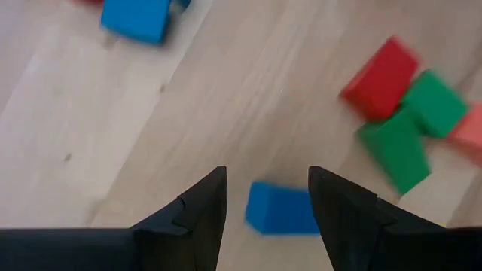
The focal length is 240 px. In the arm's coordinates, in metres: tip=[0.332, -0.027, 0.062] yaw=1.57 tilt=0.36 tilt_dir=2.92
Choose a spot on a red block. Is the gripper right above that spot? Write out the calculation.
Red block: pixel (373, 92)
Where the gripper would land: (249, 164)
Offset right in the image ≈ 0.078 m
Offset up in the image ≈ 0.048 m
Image right, in the arm's axes = (cos(yaw), sin(yaw)) = (cos(1.57), sin(1.57)) = (0.001, 1.000)
Image up, in the arm's axes = (-sin(yaw), cos(yaw)) = (-1.000, 0.001)
Move = offset right * image right + offset up * image up = 0.078 * (0.001, 1.000) + 0.048 * (-1.000, 0.001) = (-0.048, 0.078) m
New position = tip + move = (0.332, -0.027) + (-0.048, 0.078) = (0.284, 0.051) m
Distance to move = sqrt((-0.048)^2 + 0.078^2) = 0.092 m
Lined up (within 0.02 m)? 0.092 >= 0.02, so no
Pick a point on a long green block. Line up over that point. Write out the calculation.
Long green block: pixel (390, 136)
Where the gripper would land: (249, 164)
Offset right in the image ≈ 0.092 m
Offset up in the image ≈ 0.019 m
Image right, in the arm's axes = (cos(yaw), sin(yaw)) = (cos(1.57), sin(1.57)) = (0.001, 1.000)
Image up, in the arm's axes = (-sin(yaw), cos(yaw)) = (-1.000, 0.001)
Move = offset right * image right + offset up * image up = 0.092 * (0.001, 1.000) + 0.019 * (-1.000, 0.001) = (-0.019, 0.092) m
New position = tip + move = (0.332, -0.027) + (-0.019, 0.092) = (0.313, 0.065) m
Distance to move = sqrt((-0.019)^2 + 0.092^2) = 0.094 m
Lined up before moving (within 0.02 m)? 0.094 >= 0.02, so no
